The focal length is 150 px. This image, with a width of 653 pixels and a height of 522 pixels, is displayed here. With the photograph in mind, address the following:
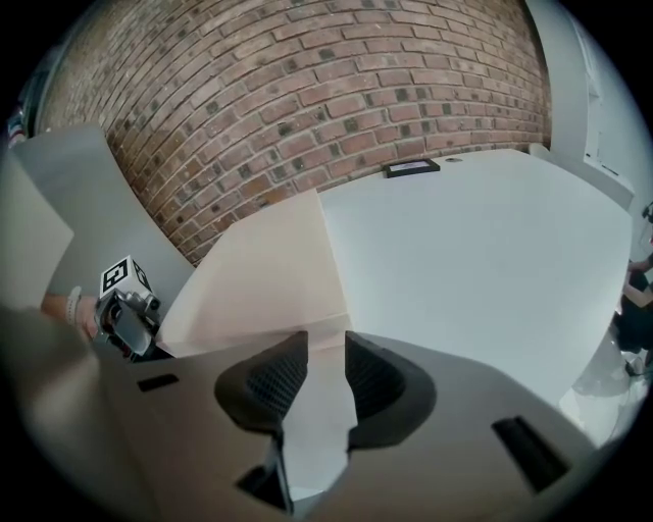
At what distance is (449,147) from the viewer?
1.379ft

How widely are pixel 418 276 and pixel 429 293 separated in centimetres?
2.6

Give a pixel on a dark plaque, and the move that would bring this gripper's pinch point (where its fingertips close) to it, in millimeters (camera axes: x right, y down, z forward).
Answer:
(412, 168), offset (258, -316, 269)

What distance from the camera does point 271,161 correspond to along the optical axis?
434mm

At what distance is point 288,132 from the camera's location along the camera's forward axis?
381mm

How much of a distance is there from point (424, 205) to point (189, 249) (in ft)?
2.997

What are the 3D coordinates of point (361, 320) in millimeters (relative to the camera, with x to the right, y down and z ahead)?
(39, 68, 162)

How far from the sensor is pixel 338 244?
11.15 inches

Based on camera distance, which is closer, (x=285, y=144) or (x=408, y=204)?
(x=408, y=204)

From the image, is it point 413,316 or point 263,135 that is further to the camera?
point 263,135

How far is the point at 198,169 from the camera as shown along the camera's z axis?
0.400 metres

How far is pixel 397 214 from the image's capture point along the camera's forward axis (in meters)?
0.280

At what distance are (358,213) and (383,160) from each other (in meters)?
0.299

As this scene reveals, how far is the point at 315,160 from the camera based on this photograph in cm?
44.8

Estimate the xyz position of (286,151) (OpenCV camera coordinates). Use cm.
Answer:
(-12.5, -33.9, 41.9)

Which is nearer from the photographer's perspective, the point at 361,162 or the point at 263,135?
the point at 263,135

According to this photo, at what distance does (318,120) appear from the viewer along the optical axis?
1.212 ft

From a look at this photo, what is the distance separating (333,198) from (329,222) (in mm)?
134
